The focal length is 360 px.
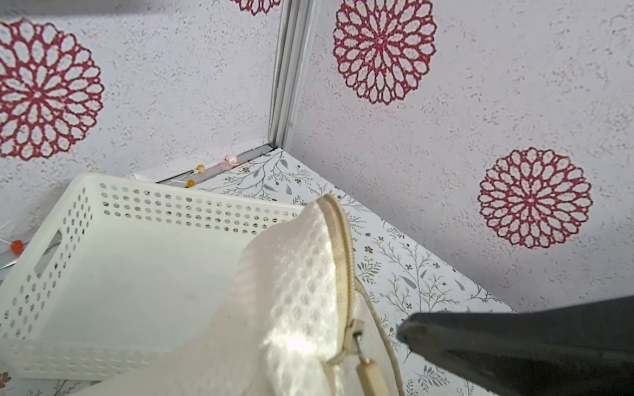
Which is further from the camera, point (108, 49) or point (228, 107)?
point (228, 107)

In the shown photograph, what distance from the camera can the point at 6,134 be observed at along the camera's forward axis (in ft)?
1.556

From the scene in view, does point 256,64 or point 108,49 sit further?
point 256,64

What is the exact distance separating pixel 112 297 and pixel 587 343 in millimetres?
500

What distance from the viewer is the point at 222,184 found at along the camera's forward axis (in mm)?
704

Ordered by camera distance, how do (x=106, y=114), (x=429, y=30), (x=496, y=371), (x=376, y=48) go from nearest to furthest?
(x=496, y=371), (x=106, y=114), (x=429, y=30), (x=376, y=48)

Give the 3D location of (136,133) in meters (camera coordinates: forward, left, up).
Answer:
(0.612, 0.289, 0.093)

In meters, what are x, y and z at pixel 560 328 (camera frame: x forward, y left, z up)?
(0.098, -0.070, -0.035)

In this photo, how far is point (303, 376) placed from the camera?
0.277 feet

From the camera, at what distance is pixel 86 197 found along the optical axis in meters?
0.519

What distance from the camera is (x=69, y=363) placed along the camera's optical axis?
37.3 centimetres

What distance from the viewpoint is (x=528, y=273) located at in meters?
0.646

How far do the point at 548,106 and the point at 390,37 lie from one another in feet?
0.936

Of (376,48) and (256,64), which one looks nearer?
(376,48)

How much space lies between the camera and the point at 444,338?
0.113 meters

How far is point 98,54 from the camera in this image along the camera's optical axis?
51.7cm

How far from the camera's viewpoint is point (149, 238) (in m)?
0.545

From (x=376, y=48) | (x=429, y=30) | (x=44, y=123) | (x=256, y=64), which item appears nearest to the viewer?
(x=44, y=123)

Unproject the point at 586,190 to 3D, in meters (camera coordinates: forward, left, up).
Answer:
(0.550, -0.420, 0.010)

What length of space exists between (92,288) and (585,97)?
27.94 inches

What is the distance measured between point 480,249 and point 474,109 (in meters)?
0.251

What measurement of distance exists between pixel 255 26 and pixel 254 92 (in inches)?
4.75

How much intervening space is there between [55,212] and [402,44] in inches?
22.75
